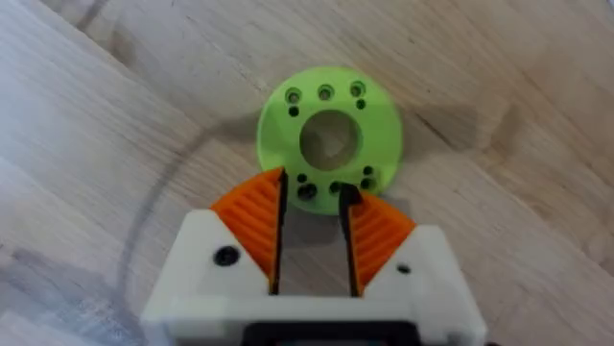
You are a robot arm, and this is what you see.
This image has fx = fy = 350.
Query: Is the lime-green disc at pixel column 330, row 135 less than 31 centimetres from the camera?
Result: yes
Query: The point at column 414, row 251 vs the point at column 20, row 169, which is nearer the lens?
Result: point at column 414, row 251
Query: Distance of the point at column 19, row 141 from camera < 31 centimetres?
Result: yes
